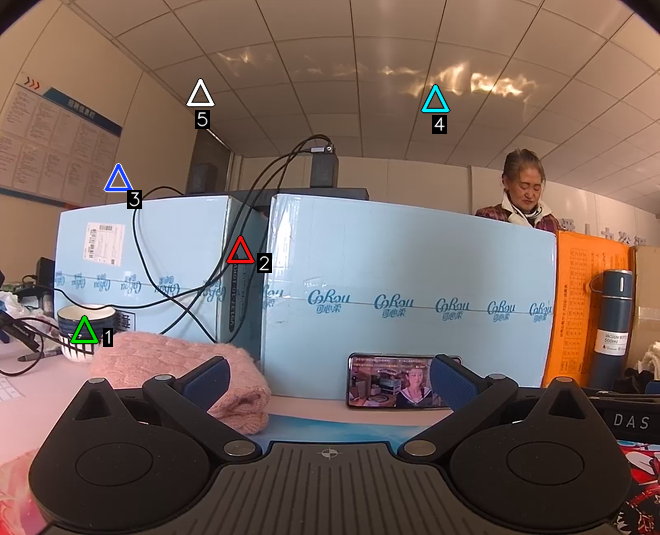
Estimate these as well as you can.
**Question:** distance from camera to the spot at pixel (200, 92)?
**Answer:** 8.2 feet.

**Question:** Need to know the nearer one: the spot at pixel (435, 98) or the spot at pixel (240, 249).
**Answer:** The spot at pixel (240, 249).

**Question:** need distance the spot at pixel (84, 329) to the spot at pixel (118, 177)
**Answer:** 7.8 feet.

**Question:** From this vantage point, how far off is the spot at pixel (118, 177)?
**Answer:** 6.6 feet.

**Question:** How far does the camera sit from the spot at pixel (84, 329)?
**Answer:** 1.2 feet.

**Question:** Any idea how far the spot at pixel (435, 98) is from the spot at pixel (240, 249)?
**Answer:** 9.3 feet.

